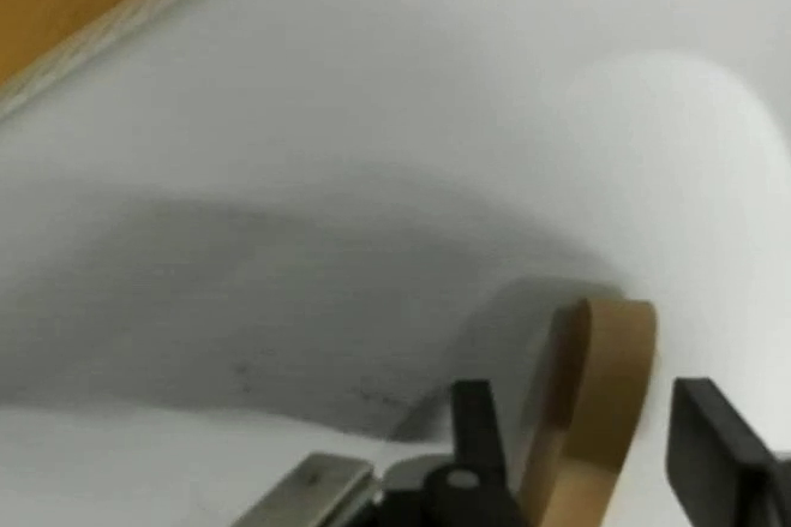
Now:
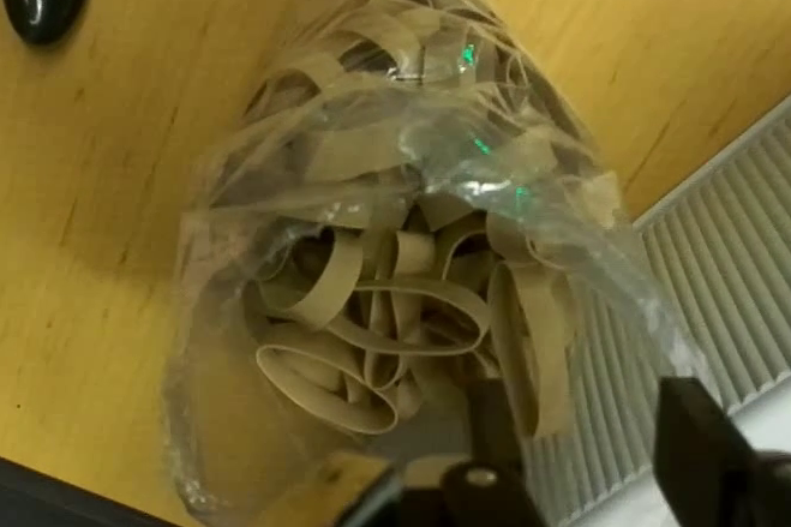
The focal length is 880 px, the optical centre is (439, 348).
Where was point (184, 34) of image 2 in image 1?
out of view
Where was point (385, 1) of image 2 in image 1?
out of view
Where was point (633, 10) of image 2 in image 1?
out of view
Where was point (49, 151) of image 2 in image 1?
out of view
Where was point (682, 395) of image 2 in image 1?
on the gripper
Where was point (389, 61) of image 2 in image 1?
out of view
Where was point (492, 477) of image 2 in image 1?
on the gripper
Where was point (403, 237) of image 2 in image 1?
out of view
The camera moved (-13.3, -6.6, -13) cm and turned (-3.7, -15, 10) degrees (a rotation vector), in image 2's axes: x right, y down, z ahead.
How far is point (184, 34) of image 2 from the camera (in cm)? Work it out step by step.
Match in image 1: out of view, so can't triangulate
Depth by eye ≈ 39.3 cm
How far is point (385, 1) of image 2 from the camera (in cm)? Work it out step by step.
Match in image 1: out of view, so can't triangulate
Depth by eye ≈ 28.8 cm
